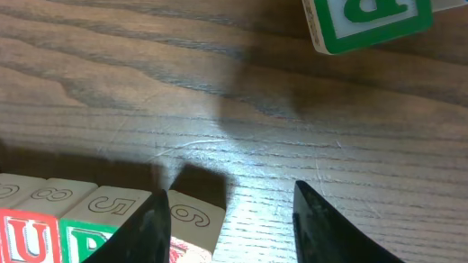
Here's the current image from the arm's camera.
- From the tips of the fingers, how far is it to the green-edged cube located at (101,213)?
A) 4.3 centimetres
B) 6.1 centimetres
C) 2.1 centimetres
D) 3.0 centimetres
- B)
